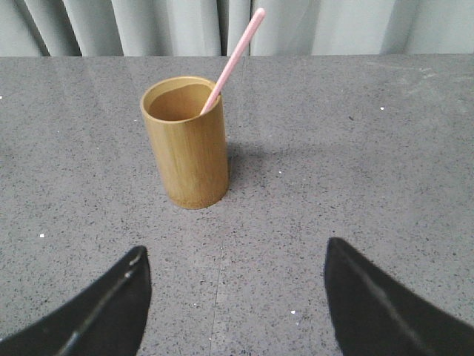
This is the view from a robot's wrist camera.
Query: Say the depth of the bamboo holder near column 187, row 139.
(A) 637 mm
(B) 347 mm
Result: (B) 347 mm
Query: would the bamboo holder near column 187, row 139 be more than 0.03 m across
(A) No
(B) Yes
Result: (B) Yes
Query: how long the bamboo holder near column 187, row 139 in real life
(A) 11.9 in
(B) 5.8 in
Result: (B) 5.8 in
